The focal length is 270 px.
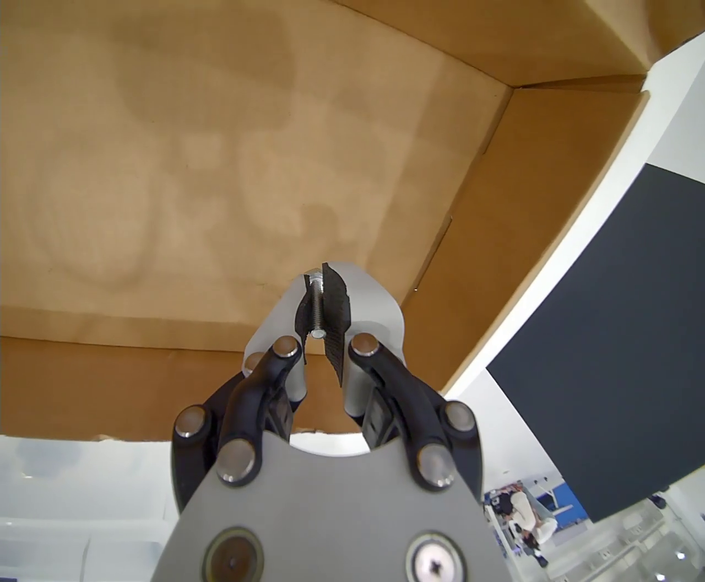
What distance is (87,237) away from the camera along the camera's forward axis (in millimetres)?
135

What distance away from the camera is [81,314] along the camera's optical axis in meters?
0.159

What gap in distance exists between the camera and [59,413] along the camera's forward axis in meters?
0.131

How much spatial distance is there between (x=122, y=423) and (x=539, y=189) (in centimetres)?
23.7

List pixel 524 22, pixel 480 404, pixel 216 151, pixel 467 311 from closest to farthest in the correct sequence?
pixel 524 22 < pixel 216 151 < pixel 467 311 < pixel 480 404

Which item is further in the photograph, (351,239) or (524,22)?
(351,239)

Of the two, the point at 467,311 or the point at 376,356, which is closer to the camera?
the point at 376,356

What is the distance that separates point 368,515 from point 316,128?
141mm

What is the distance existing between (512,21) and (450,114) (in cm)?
5.2

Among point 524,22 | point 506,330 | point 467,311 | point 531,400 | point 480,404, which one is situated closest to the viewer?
point 524,22

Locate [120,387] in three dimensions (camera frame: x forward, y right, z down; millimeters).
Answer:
(152, -127, 61)

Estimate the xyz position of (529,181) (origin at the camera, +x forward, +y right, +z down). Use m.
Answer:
(0.117, 0.090, -0.047)

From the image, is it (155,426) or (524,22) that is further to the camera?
(155,426)

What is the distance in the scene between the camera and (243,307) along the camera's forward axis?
181 millimetres

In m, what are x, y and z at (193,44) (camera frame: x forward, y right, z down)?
(0.099, -0.057, -0.095)

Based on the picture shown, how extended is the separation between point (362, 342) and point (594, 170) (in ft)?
0.361

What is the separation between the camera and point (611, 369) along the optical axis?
44.8 cm

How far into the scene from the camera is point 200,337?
186mm

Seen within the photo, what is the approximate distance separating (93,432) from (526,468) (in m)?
5.111

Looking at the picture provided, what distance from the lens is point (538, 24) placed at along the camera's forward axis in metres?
0.074

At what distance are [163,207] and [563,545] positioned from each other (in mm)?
5710

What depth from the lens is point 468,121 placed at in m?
0.132

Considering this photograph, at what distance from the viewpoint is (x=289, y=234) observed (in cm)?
15.5
